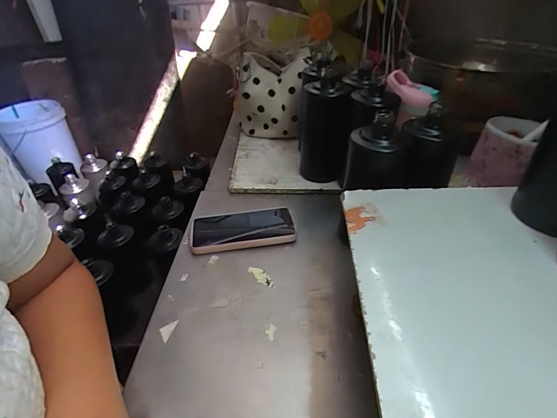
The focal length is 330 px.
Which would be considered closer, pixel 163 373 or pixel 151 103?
pixel 163 373

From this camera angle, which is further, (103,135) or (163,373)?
(103,135)

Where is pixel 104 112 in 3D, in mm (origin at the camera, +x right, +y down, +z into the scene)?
(-883, -492, 1684)

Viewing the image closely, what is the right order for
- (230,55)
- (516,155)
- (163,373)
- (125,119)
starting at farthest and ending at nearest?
1. (125,119)
2. (230,55)
3. (516,155)
4. (163,373)

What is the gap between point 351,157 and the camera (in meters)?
0.433

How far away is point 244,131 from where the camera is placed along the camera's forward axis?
0.779m

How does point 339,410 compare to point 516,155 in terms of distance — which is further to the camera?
point 516,155

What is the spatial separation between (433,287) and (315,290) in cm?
15.9

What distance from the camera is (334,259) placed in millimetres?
483

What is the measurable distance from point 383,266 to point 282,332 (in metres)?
0.148

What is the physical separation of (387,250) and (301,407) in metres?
0.177

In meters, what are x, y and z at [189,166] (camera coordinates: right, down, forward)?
(-0.267, -0.127, 0.996)

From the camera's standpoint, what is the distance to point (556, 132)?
1.001ft

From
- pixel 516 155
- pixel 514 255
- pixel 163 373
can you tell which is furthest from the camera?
pixel 516 155

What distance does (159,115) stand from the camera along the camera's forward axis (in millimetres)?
1632

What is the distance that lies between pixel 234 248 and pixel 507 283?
0.340m

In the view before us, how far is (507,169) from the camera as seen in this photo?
20.68 inches

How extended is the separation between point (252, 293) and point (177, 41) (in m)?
1.587

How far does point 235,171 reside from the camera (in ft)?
2.090

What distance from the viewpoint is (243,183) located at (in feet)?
2.026

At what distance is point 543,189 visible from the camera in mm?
320

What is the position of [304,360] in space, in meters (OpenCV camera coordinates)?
(0.028, 0.166, 0.365)

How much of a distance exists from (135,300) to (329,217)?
1.796ft
